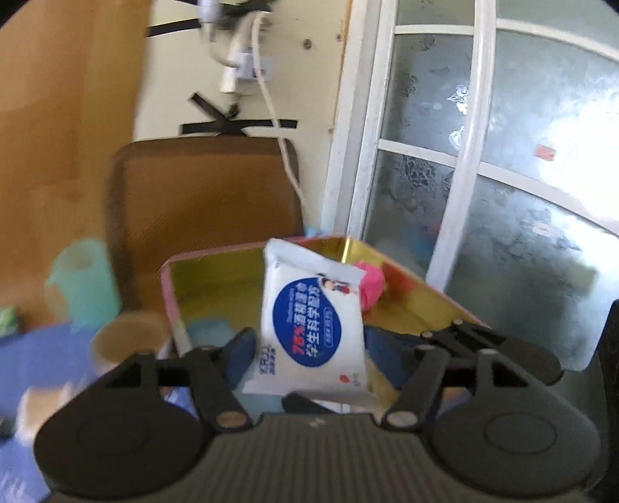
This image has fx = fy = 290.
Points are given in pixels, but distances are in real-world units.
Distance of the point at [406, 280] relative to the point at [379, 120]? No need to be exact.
about 36 centimeters
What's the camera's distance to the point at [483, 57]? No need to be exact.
about 31 centimeters
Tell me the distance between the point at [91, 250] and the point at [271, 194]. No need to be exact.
about 32 centimeters
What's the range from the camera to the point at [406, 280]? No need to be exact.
about 40 centimeters
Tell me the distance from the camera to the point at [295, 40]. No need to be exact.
about 42 centimeters
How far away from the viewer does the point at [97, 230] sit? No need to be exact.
about 34 centimeters
